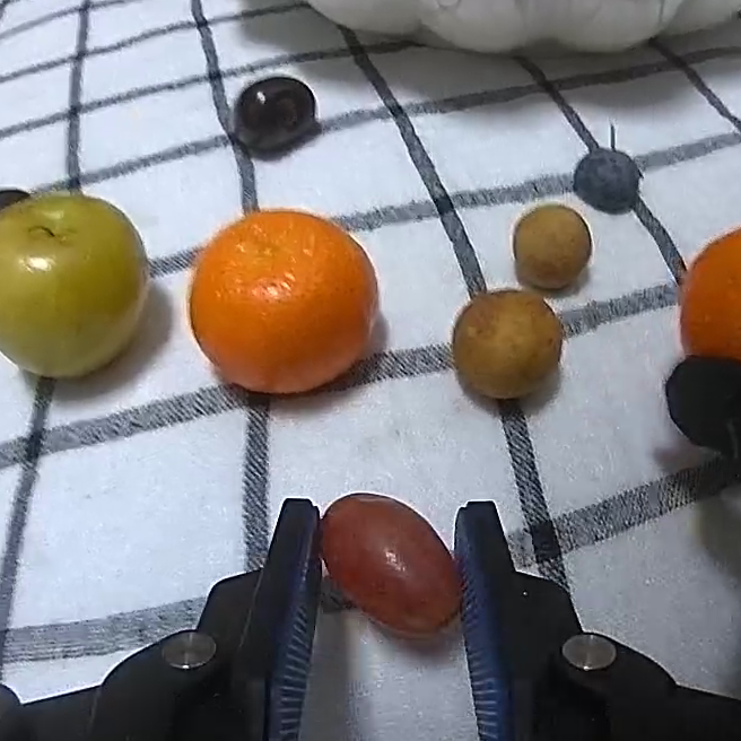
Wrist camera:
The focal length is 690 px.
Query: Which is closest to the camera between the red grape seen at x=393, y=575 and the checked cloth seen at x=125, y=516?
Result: The red grape.
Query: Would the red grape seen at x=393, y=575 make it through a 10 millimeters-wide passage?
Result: No.
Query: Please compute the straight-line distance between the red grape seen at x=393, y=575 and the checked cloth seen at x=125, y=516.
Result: 74 millimeters.
